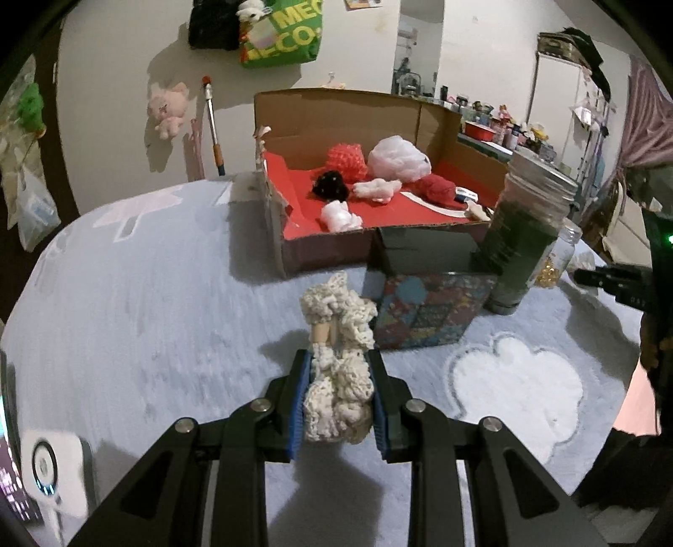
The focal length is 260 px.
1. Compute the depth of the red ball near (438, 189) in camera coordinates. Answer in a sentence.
It's roughly 310 millimeters from the lens.
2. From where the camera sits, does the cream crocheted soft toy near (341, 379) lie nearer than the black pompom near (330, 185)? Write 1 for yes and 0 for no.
1
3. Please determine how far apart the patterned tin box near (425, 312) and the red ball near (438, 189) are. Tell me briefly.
243 millimeters or so.
